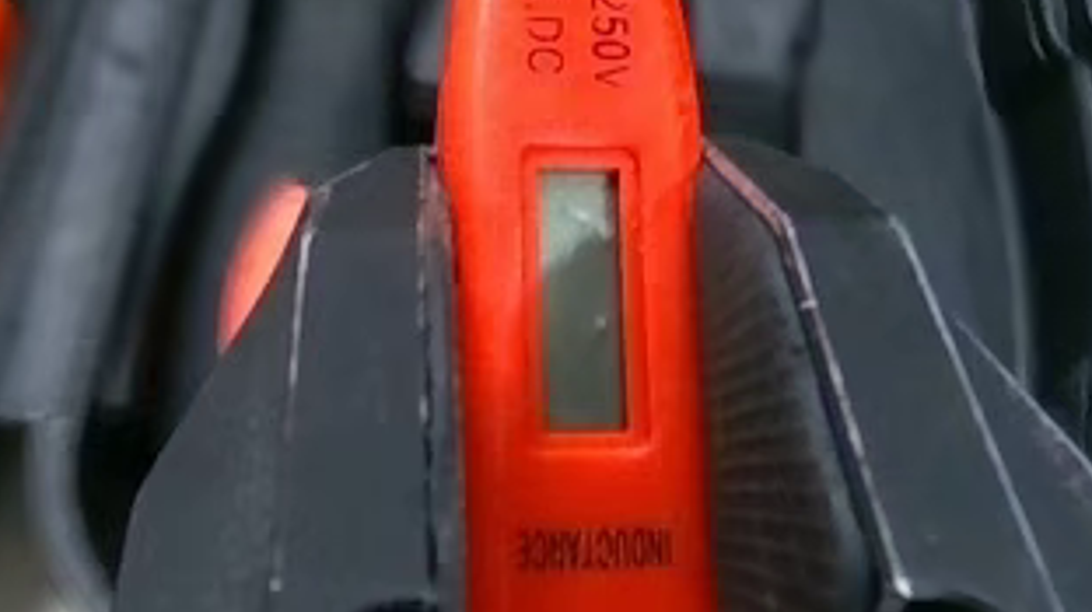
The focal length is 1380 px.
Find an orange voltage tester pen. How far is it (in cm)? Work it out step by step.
Pixel: (568, 117)
Opposite edges: (458, 239), (692, 234)
Apparent size = √((692 - 458)² + (239 - 234)²) = 234 px
Physical size ≈ 1.5 cm
Depth = focal length · physical size / apparent size = 1380 · 1.5 / 234 = 8.8 cm
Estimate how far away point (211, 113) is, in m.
0.183
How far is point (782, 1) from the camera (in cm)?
19.8
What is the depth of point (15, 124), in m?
0.180
